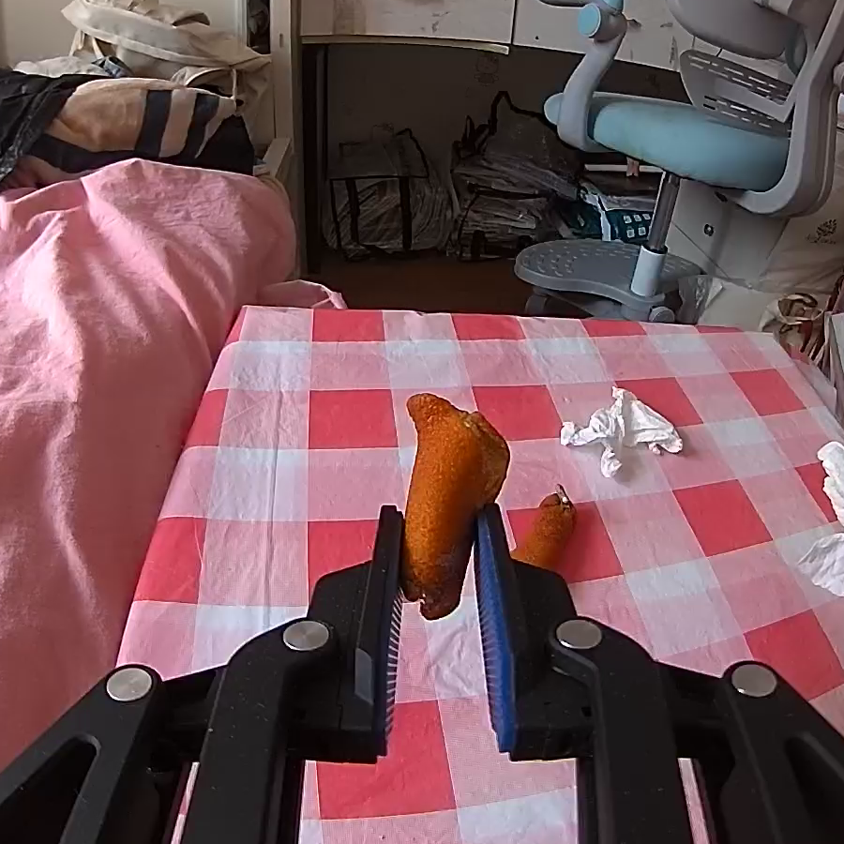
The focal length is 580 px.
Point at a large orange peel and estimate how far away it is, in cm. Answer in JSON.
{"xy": [450, 491], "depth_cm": 11.2}
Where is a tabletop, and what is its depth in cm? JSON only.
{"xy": [670, 576], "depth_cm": 28.9}
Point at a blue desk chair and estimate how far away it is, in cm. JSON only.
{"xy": [708, 135], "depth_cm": 64.6}
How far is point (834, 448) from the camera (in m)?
0.196
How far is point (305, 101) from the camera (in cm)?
110.3
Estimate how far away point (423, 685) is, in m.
0.236
